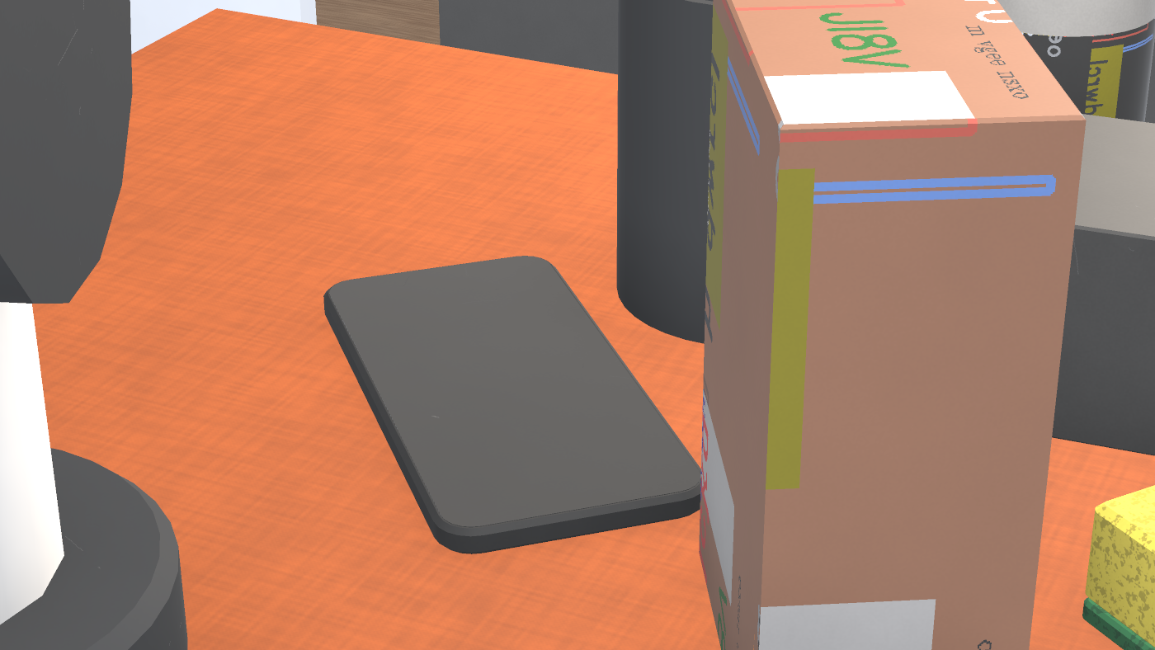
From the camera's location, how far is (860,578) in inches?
18.87

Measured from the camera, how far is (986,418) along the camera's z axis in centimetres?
46.4

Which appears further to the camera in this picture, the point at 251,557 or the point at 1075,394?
the point at 1075,394

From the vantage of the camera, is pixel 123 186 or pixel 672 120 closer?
pixel 672 120

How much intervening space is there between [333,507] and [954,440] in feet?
0.682

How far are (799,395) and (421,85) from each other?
465 mm

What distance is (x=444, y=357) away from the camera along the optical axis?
67.2cm

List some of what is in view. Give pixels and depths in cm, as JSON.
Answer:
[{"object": "phone", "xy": [508, 406], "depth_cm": 64.6}]

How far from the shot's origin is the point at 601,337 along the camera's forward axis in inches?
26.91

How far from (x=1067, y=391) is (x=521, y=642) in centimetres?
18.3

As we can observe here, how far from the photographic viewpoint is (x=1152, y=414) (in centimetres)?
62.9

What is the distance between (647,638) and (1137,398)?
167mm

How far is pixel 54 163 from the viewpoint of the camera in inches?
18.08

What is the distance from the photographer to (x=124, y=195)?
0.800 meters

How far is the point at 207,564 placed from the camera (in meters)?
0.588

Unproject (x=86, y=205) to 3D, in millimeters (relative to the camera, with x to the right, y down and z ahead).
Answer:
(-105, -26, 481)

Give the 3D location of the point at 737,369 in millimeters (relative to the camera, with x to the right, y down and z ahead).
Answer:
(36, 10, 504)

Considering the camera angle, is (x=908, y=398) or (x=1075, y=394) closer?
(x=908, y=398)
